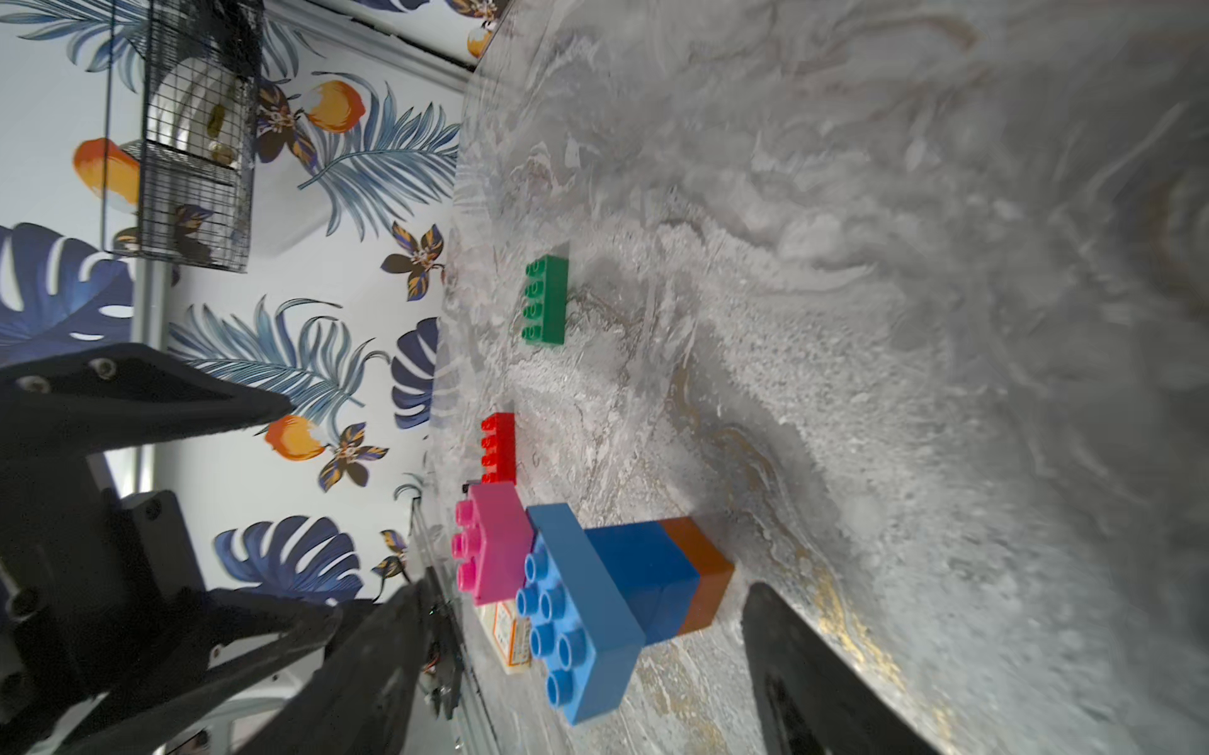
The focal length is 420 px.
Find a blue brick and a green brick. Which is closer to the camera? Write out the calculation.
Blue brick: pixel (585, 638), depth ~ 12.9 cm
Green brick: pixel (543, 313), depth ~ 32.2 cm
Comparison: 12.9 < 32.2
Closer: blue brick
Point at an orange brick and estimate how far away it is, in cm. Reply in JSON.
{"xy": [711, 564], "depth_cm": 17.3}
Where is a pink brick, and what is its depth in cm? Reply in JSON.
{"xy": [493, 543], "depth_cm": 15.5}
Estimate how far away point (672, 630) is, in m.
0.168
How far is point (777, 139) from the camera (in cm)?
17.4
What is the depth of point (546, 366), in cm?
35.6
